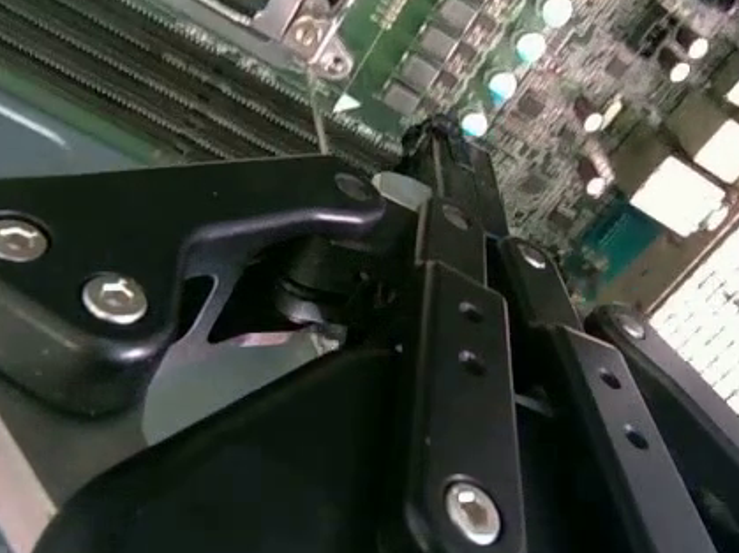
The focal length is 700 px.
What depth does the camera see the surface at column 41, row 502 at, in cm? Depth: 6.8 centimetres.
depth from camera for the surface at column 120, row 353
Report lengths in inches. 2.8 inches, roughly.
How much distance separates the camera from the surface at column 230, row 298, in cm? Its depth is about 11.2 centimetres.
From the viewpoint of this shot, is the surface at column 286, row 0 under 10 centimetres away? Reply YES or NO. NO
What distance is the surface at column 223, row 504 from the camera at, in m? I'd estimate 0.065 metres.
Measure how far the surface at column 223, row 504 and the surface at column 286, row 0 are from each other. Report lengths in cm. Roughly 16.3 centimetres in a straight line.
